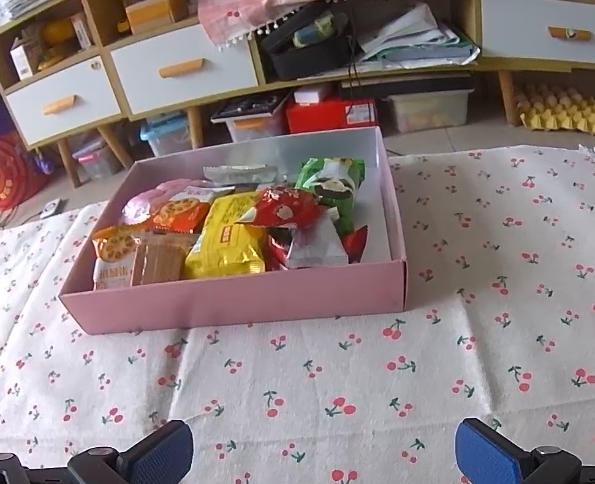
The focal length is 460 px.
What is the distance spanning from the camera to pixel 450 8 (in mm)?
1097

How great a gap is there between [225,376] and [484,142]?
39.85 inches

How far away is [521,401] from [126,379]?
25.6cm

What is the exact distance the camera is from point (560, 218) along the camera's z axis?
33.9 centimetres

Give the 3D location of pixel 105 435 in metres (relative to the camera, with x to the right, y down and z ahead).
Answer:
(-0.126, 0.119, 0.257)

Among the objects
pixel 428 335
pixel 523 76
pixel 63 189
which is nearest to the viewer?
pixel 428 335

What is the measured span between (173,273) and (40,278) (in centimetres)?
20.6

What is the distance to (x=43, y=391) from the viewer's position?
299 millimetres

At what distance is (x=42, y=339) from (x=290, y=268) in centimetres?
23.2

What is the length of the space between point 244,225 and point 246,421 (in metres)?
0.130

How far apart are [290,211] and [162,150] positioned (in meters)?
1.084

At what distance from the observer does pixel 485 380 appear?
0.796 ft

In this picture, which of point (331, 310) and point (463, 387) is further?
point (331, 310)

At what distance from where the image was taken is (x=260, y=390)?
0.270 metres

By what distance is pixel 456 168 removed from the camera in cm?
42.4

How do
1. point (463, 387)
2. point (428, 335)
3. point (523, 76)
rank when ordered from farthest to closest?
1. point (523, 76)
2. point (428, 335)
3. point (463, 387)

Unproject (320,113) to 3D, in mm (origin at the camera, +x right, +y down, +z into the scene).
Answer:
(54, -327, 1133)

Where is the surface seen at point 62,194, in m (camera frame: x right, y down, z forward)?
(-0.761, -0.176, 1.348)

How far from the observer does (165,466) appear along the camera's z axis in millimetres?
100

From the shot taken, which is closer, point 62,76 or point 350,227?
point 350,227

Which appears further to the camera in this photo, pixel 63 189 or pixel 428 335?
pixel 63 189

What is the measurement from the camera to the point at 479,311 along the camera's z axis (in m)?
0.284

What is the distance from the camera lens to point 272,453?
0.234m
